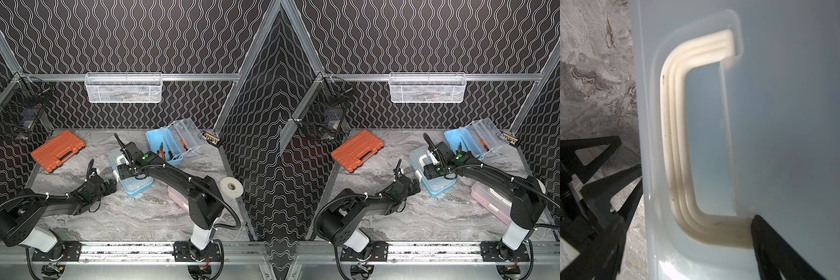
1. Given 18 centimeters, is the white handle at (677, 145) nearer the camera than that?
Yes
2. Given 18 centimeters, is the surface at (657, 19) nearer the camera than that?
Yes
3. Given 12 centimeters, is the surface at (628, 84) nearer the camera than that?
No
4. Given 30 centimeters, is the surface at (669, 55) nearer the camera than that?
Yes
